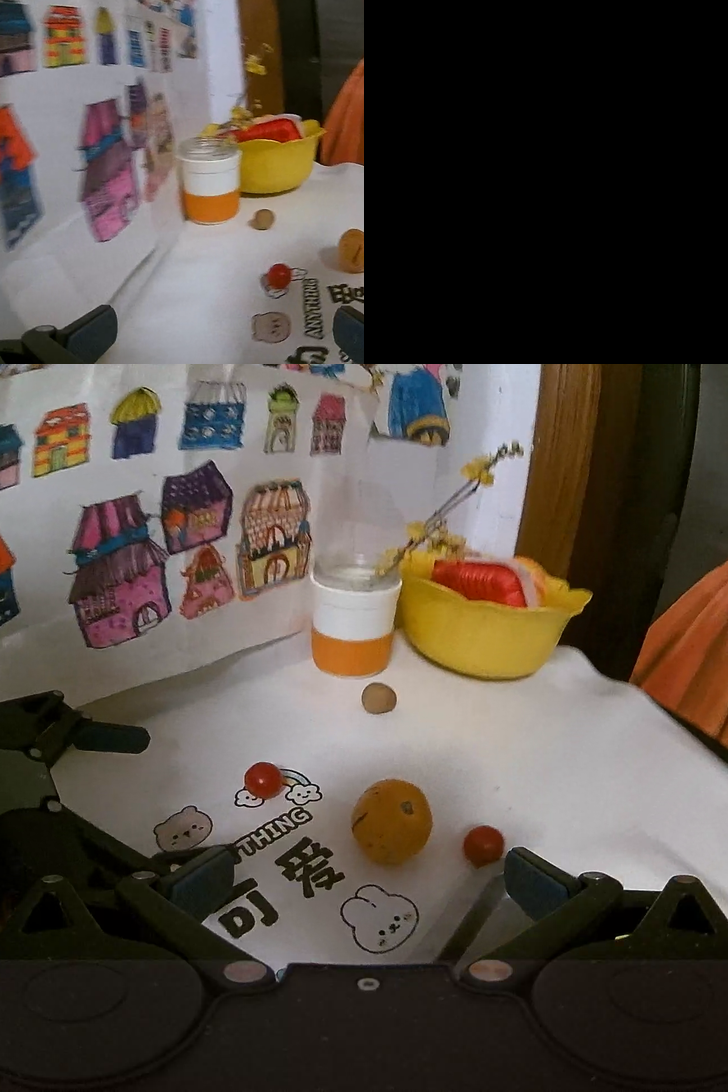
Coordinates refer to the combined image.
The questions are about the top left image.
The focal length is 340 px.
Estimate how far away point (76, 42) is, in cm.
20.1
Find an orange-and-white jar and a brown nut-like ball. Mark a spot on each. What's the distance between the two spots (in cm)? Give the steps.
Orange-and-white jar: at (210, 188), depth: about 43.8 cm
Brown nut-like ball: at (262, 220), depth: about 43.5 cm
Offset in the image plane: about 7.9 cm
Depth offset = 43.8 - 43.5 = 0.3 cm
Distance = sqrt(offset in the image plane^2 + depth offset^2) = sqrt(7.9^2 + 0.3^2) = 7.9 cm
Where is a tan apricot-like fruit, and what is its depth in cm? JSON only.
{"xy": [359, 256], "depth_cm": 31.3}
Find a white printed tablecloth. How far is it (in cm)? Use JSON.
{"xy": [203, 275], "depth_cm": 35.4}
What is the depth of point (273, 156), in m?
0.480
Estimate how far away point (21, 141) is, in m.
0.170
